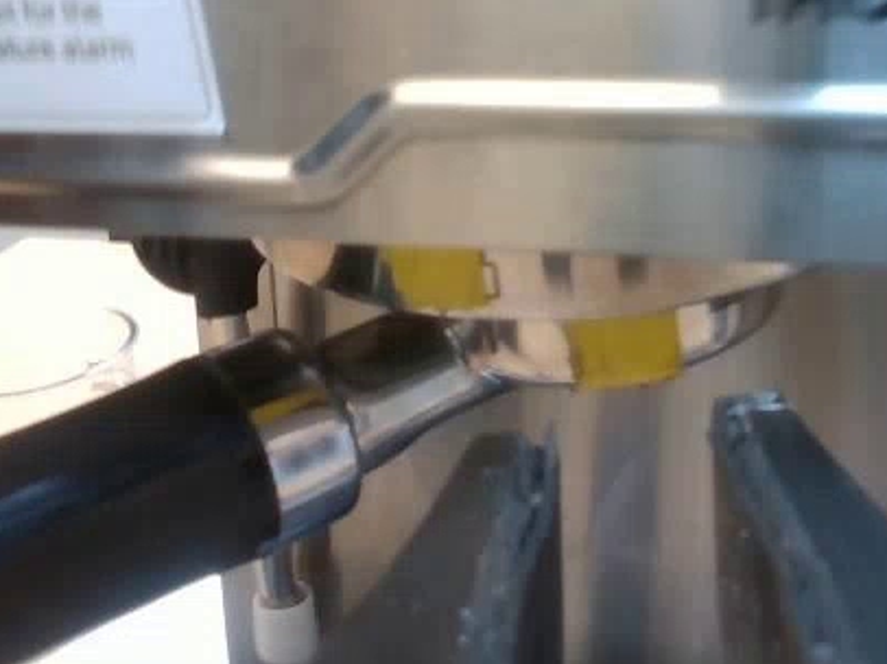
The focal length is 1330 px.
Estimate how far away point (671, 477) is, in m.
0.263
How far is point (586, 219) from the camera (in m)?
0.123
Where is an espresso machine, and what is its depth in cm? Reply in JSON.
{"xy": [527, 29], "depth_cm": 11.7}
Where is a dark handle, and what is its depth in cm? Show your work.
Location: (51, 527)
Edge pixels: (52, 420), (127, 607)
Apparent span = √((127 − 52)² + (607 − 420)²) = 201 px
True span ≈ 2.4 cm
Depth = focal length × true span ÷ apparent span = 1330 × 2.4 ÷ 201 = 15.9 cm
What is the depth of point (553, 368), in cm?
17.2
